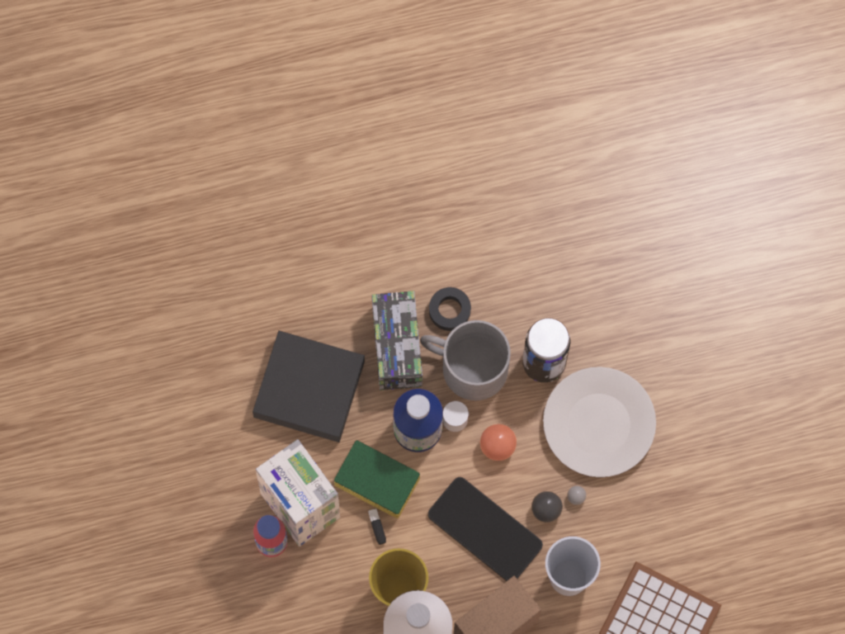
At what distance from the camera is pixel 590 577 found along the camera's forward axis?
4281mm

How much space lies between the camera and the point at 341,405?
4.355m

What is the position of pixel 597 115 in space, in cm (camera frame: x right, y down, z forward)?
(24.7, -28.4, 450.1)

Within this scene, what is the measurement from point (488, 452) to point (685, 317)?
342 millimetres

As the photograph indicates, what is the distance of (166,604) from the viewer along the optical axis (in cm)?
432.2

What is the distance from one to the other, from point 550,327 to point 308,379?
0.346 m

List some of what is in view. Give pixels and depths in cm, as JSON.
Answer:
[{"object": "bottle", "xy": [270, 536], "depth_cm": 423.3}, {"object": "ball", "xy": [577, 495], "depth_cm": 433.7}]

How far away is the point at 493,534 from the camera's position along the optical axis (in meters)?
4.341

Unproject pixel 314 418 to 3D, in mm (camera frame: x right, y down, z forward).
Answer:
(-147, 139, 4350)

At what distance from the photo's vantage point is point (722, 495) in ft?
14.320

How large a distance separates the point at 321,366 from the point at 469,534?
0.307 metres

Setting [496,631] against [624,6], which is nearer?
[496,631]

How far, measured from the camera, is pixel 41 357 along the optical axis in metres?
4.407

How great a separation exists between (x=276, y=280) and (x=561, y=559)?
556 millimetres

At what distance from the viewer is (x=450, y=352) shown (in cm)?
440.9

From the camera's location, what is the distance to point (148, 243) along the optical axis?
14.596ft
